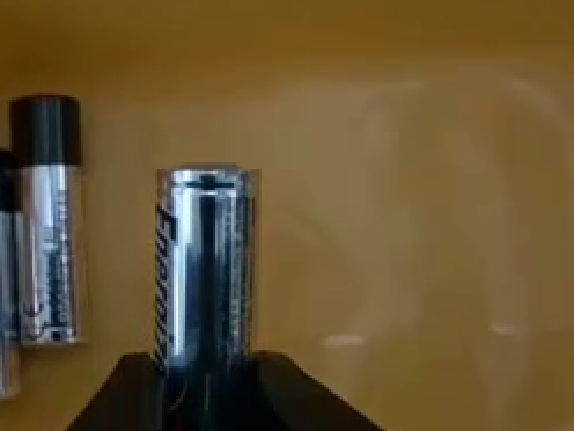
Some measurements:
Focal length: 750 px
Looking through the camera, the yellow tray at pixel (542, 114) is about 16 cm away.
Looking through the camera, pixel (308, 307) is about 15 cm away.
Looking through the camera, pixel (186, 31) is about 15 cm away.
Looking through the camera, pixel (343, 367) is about 15 cm away.
